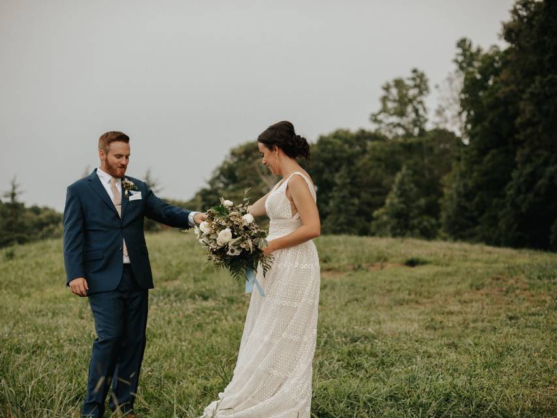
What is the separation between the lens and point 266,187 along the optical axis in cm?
4237

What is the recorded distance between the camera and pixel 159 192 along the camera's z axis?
3240cm

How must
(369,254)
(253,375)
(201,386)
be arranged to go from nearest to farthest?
(253,375)
(201,386)
(369,254)

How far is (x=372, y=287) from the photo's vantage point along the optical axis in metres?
11.1

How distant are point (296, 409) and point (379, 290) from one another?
282 inches

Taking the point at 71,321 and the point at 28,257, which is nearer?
the point at 71,321

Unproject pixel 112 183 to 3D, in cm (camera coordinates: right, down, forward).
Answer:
(-158, -24, 464)

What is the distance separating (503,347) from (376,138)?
1778 inches

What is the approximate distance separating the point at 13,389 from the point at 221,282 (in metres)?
7.40

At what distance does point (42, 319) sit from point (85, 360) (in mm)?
2800

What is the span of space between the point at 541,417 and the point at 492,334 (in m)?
2.84

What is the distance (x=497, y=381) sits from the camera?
4951 mm

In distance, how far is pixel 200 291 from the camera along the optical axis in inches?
420

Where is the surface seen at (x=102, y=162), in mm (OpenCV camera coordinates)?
(-1672, -443, 4614)

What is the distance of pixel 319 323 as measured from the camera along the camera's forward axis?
7661mm

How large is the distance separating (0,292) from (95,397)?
817 cm

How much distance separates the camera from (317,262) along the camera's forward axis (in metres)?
4.19

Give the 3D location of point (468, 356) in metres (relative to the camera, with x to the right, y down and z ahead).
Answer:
(2.32, 1.81, 5.85)

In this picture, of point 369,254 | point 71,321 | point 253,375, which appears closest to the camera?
point 253,375

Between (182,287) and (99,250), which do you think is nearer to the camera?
(99,250)

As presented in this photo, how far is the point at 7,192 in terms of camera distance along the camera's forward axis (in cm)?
3591

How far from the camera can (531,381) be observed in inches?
193
